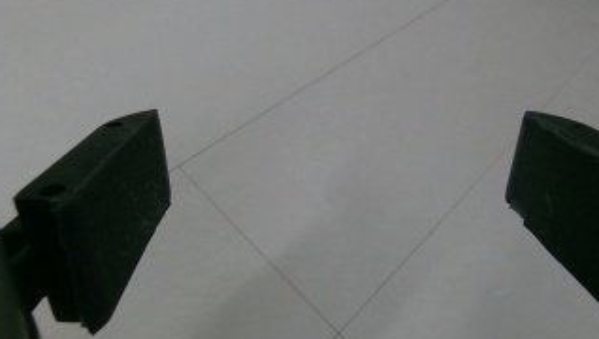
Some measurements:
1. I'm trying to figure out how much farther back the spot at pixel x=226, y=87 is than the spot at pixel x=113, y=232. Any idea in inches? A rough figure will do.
Roughly 5 inches farther from the camera.
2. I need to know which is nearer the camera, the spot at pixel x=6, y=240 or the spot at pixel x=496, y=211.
That would be the spot at pixel x=6, y=240.
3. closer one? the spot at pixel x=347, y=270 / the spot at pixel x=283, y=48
Looks like the spot at pixel x=347, y=270.
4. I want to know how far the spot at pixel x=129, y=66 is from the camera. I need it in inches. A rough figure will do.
That's 8 inches.
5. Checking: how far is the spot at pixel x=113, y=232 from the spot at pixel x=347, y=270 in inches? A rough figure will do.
Straight line: 4 inches.
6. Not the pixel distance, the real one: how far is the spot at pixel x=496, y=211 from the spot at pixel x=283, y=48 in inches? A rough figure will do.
approx 5 inches
